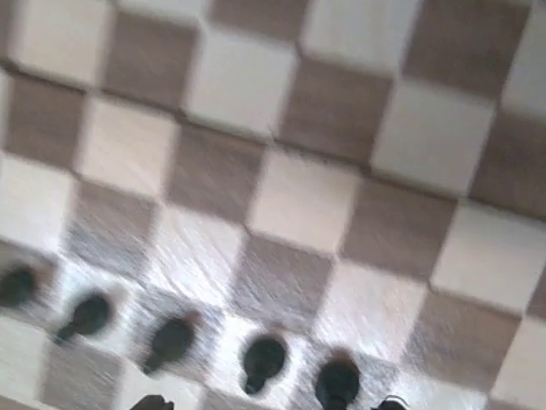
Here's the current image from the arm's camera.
1. Give me the width of the black pawn seen at (263, 363), please.
~1.3 centimetres
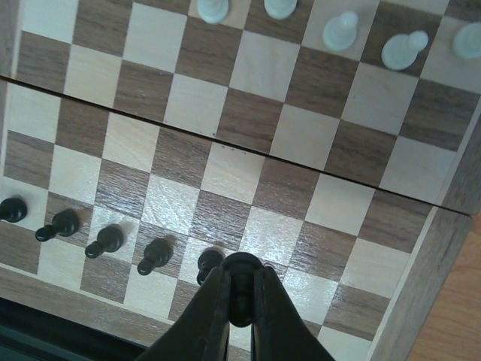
2. Give me the width of the dark square seen at (323, 75), please.
~3.0 centimetres
